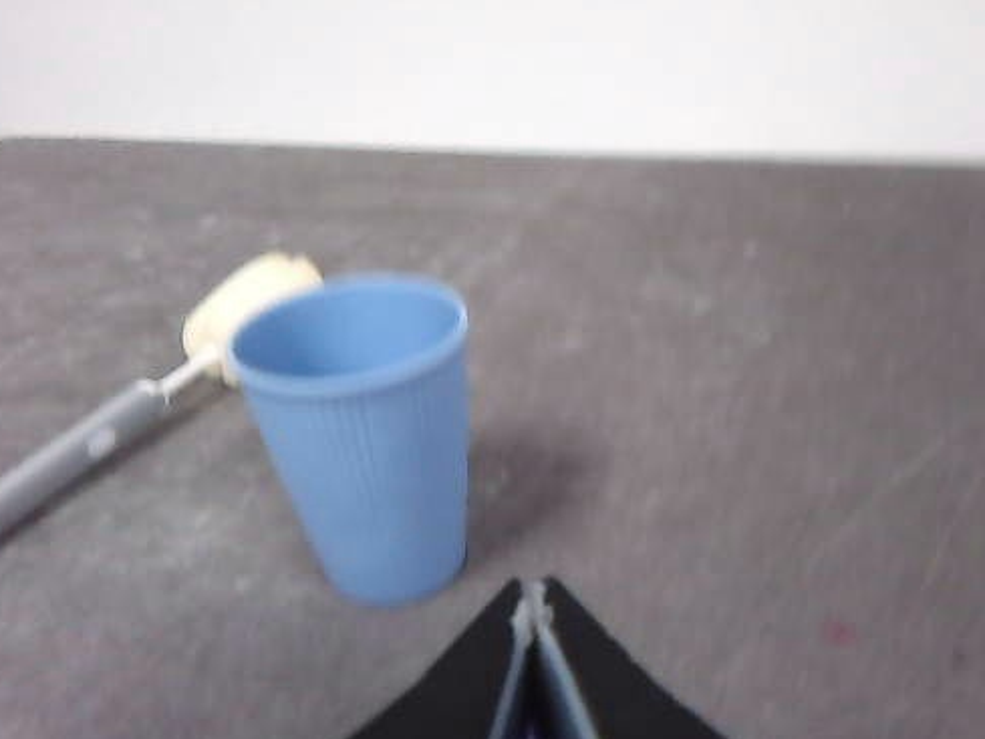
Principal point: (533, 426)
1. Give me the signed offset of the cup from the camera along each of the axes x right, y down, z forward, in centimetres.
(-5.1, 1.8, 30.7)
